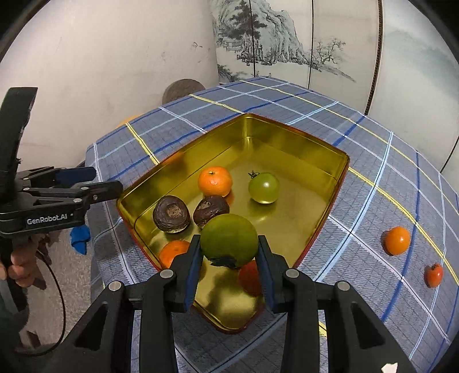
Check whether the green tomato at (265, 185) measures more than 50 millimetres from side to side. No.
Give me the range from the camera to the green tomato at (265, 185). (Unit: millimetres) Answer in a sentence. The camera sees the green tomato at (265, 185) at a depth of 186 millimetres.
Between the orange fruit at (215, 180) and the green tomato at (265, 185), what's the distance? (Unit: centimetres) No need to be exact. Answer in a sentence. Measured point to point, the orange fruit at (215, 180) and the green tomato at (265, 185) are 5 centimetres apart.
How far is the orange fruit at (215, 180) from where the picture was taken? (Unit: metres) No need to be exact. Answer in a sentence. Seen from the camera, the orange fruit at (215, 180) lies at a depth of 0.20 metres.
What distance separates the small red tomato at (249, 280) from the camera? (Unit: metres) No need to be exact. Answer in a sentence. The distance between the lens and the small red tomato at (249, 280) is 0.13 metres.
